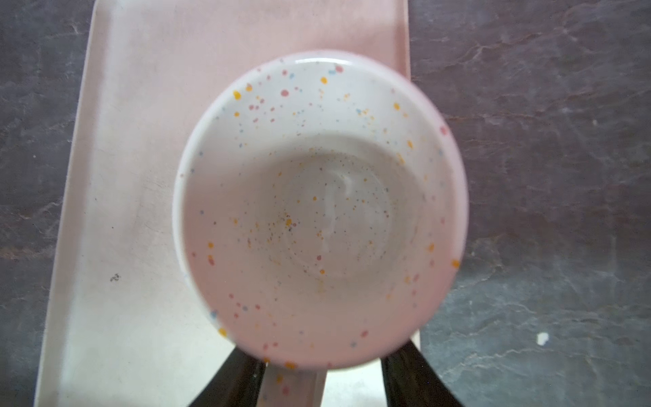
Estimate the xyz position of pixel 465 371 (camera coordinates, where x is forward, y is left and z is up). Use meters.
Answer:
(0.139, -0.088, -0.100)

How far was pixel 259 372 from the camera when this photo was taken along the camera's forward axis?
79mm

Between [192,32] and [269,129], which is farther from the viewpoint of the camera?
[192,32]

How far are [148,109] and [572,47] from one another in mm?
319

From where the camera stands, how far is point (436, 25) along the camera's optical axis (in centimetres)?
16.8

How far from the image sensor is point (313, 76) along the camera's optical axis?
3.07 inches

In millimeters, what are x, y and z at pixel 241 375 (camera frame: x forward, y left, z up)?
(65, 23, -48)

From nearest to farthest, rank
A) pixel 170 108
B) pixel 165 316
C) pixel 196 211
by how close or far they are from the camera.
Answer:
pixel 196 211 → pixel 165 316 → pixel 170 108

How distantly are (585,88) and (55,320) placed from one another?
411 millimetres

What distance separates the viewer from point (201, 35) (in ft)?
0.646

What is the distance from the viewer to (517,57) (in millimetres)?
156

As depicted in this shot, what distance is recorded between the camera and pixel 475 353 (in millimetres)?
139

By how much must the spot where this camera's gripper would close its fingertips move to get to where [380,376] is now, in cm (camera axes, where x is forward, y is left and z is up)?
(4.9, -3.8, -5.5)

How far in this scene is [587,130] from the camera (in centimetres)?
14.4

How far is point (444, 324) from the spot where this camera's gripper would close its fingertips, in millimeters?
96

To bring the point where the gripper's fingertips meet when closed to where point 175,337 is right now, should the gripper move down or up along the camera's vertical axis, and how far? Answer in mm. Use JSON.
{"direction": "down", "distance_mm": 46}

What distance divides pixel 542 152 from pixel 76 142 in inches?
14.01

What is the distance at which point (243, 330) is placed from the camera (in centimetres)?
6.8

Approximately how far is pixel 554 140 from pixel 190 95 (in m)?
0.267

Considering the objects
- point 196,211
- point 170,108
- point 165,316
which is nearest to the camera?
point 196,211

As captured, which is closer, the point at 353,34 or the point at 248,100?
the point at 248,100

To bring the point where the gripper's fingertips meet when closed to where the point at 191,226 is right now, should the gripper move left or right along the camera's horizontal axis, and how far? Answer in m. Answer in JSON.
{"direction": "left", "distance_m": 0.042}

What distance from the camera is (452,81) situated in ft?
0.530

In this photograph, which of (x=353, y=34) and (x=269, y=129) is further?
(x=353, y=34)

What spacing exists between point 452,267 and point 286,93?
0.075 meters

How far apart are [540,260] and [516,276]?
0.017 meters

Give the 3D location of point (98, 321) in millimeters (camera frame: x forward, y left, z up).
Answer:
(180, 176, -92)
